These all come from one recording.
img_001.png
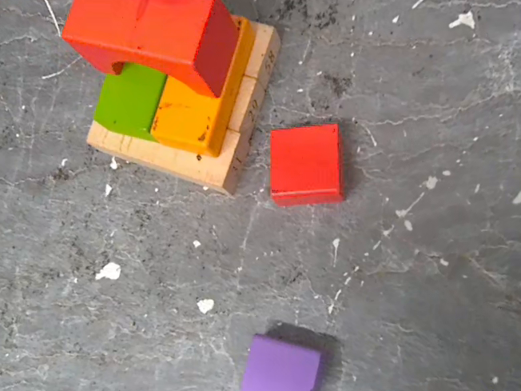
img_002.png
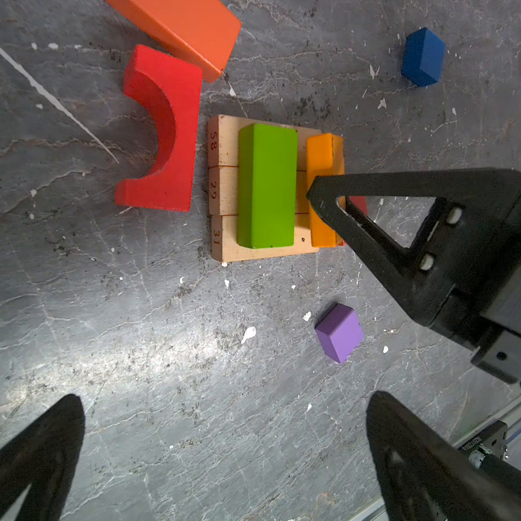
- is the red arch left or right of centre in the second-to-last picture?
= left
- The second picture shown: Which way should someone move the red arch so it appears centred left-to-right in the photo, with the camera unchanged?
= right
